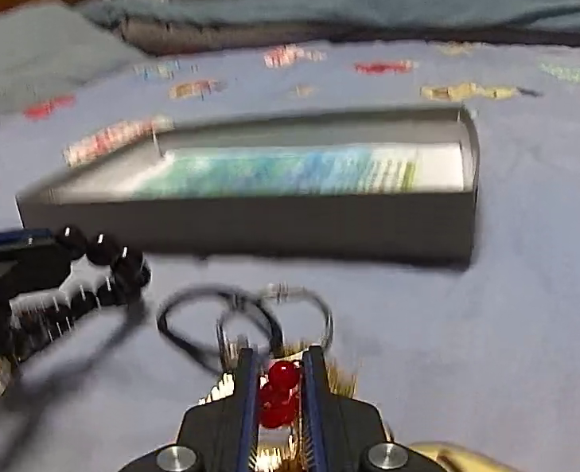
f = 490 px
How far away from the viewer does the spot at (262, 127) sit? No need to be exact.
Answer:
approximately 0.42 m
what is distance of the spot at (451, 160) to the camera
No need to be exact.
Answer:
approximately 0.34 m
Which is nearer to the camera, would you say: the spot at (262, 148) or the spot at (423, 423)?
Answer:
the spot at (423, 423)
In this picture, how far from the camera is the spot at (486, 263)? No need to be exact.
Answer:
approximately 0.21 m
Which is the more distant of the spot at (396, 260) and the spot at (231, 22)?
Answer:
the spot at (231, 22)
